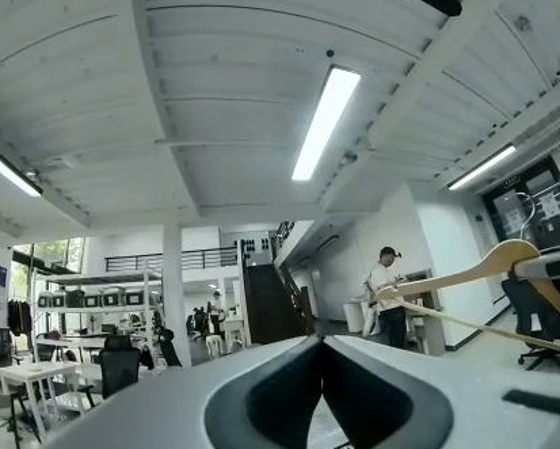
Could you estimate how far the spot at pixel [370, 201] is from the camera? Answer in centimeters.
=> I'd say 365.1 cm.
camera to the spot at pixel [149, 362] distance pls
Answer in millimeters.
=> 1871 mm from the camera.
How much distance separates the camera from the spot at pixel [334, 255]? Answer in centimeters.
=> 542.5 cm from the camera.
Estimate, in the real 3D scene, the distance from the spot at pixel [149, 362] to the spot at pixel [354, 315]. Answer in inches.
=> Somewhere around 145.9 in.
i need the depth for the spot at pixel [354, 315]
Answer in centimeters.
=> Estimated at 390.7 cm.
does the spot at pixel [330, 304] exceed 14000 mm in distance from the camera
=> No
